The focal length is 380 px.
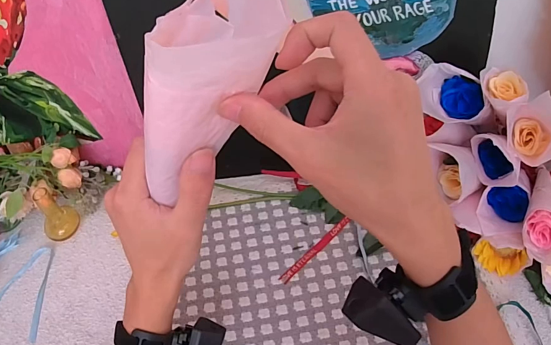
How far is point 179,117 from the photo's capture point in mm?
212

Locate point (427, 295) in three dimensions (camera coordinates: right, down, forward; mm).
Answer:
(103, 75, 230)

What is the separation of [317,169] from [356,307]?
104 mm

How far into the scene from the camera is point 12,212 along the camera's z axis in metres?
0.43

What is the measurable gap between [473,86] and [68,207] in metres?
0.56

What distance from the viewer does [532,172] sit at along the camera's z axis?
0.47 meters

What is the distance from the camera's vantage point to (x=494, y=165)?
42.0cm

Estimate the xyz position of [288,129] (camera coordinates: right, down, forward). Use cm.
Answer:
(0.8, -2.4, 21.6)

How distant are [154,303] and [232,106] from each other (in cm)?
17.2

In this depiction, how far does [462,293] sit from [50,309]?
46.6cm

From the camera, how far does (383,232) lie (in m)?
0.22

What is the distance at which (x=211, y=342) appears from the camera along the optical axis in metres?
0.31

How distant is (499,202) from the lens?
420 millimetres

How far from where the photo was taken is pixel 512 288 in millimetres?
410

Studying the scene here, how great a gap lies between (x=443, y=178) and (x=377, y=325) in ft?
0.95

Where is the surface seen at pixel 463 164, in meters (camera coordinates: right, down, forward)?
(0.221, -0.020, 0.413)

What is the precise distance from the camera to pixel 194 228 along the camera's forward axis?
26.8 cm
